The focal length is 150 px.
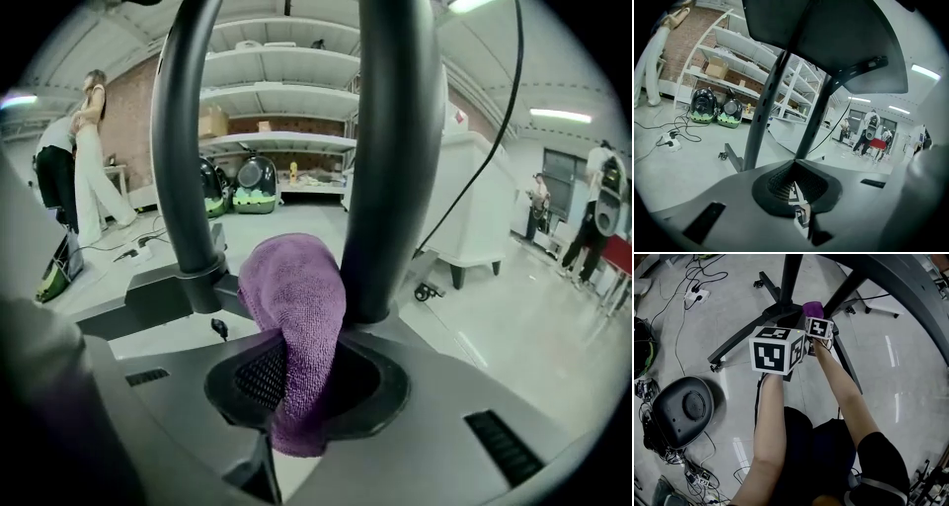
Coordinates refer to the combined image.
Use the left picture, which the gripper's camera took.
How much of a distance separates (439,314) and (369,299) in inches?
12.38

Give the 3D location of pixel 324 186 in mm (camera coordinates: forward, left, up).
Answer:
(1290, -117, 624)

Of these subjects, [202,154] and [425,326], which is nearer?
[425,326]

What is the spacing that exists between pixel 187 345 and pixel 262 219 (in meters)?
0.802

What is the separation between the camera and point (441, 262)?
473mm

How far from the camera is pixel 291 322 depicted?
0.268ft

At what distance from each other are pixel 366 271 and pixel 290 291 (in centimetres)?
5.2

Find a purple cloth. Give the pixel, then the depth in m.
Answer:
(295,295), 0.089 m

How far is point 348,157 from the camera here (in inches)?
63.66

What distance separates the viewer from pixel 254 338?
0.081 m

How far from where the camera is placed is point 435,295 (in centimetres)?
27.0

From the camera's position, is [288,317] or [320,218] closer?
[288,317]

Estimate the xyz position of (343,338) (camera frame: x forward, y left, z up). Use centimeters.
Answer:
(8.2, -1.9, -5.0)

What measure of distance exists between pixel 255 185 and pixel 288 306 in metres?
1.002

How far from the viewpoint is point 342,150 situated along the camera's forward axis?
1447 mm

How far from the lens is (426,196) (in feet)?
0.227

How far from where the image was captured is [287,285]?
9.5 cm

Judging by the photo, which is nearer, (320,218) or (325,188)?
(320,218)
